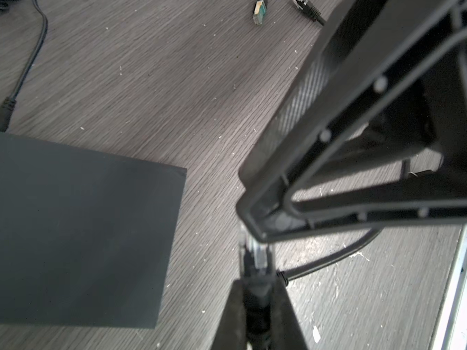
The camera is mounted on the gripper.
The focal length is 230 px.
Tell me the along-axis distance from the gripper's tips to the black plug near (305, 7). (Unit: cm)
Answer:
Around 28.3 cm.
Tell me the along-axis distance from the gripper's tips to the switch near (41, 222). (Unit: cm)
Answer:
Around 5.5 cm.
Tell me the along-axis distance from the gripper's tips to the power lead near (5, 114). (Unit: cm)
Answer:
Around 10.0 cm.
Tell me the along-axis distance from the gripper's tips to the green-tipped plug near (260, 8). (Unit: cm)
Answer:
Around 24.6 cm.
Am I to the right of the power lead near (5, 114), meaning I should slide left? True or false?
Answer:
True.
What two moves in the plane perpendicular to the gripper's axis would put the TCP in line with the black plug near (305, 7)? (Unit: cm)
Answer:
Right 6.8 cm, up 12.0 cm.
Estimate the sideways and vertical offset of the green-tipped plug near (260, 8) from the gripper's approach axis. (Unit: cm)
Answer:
Right 0.9 cm, up 11.5 cm.
